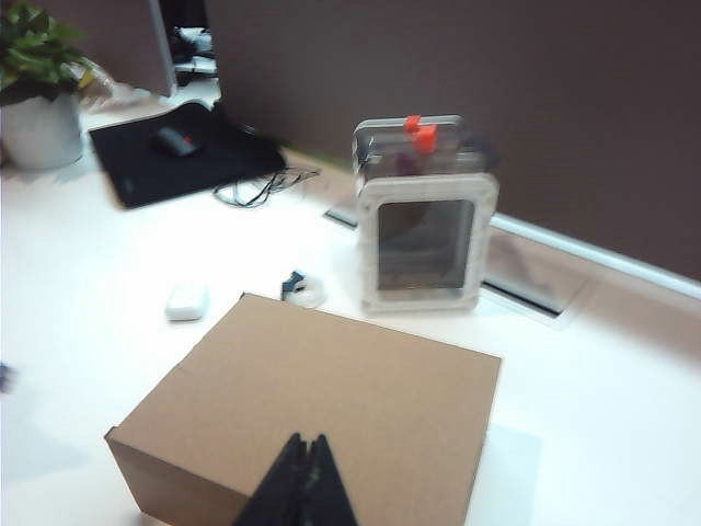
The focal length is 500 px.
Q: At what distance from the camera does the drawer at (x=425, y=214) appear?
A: It's roughly 50.6 centimeters from the lens.
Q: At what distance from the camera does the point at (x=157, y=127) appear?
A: It's roughly 104.2 centimeters from the lens.
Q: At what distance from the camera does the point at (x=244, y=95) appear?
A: It's roughly 98.7 centimeters from the lens.
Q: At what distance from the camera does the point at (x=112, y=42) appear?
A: It's roughly 125.2 centimeters from the lens.
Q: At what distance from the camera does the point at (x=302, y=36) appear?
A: It's roughly 80.8 centimeters from the lens.
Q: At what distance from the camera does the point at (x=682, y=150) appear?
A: It's roughly 52.1 centimeters from the lens.
